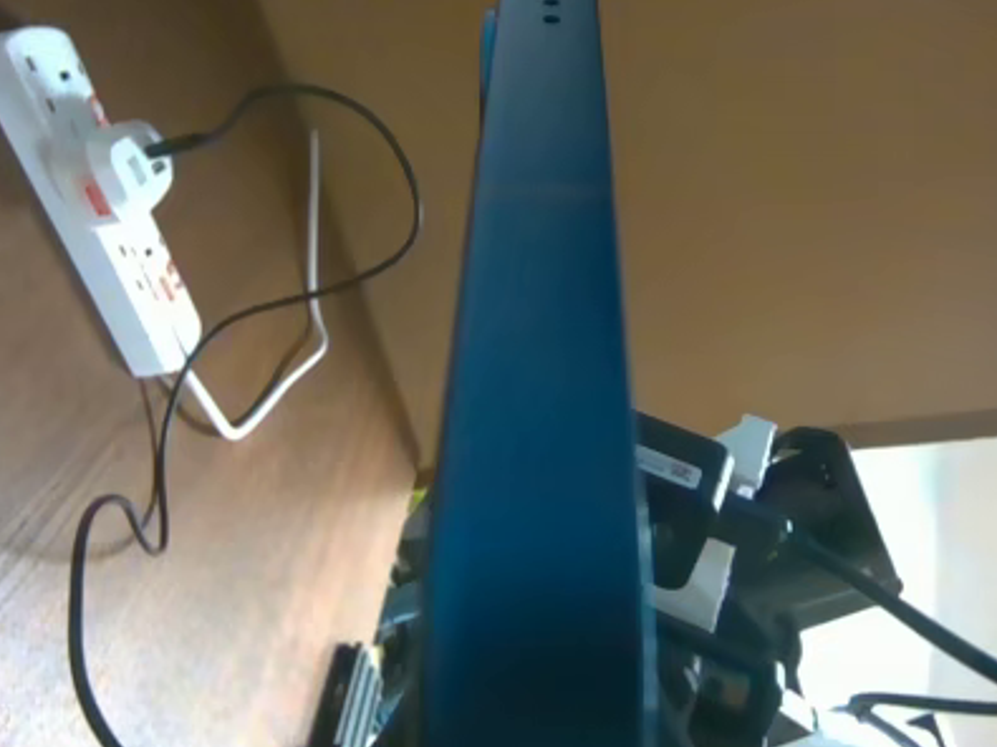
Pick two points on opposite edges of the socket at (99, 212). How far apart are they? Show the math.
True span ≈ 20.8 cm
Endpoints: (10, 33), (178, 369)
Span in pixels = √((178 - 10)² + (369 - 33)²) = 376 px
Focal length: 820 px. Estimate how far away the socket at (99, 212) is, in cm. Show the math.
Distance = focal length · true span / span in pixels = 820 · 20.8 / 376 = 45.4 cm
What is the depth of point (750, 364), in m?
0.956
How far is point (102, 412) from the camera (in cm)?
48.0
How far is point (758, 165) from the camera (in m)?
0.829
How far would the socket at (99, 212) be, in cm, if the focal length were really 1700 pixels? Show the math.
Distance = focal length · true span / span in pixels = 1700 · 20.8 / 376 = 94.0 cm
